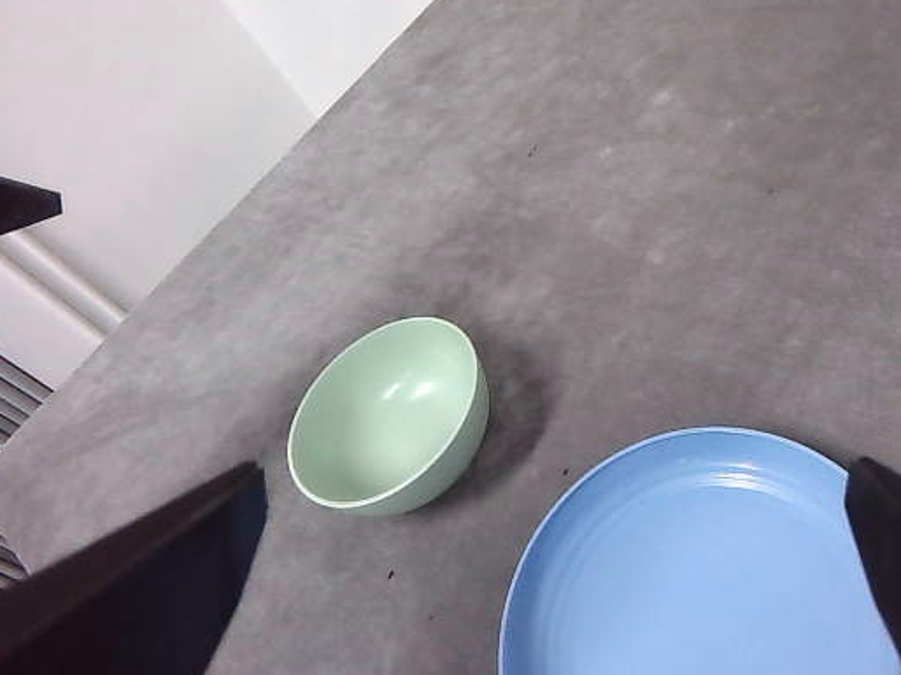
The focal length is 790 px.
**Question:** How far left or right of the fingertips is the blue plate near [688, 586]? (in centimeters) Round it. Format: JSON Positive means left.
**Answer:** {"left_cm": -7}

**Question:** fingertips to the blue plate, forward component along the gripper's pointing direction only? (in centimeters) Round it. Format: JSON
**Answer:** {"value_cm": 21}

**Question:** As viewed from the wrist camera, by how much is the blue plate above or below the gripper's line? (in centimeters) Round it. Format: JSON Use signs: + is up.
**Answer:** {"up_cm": -21}

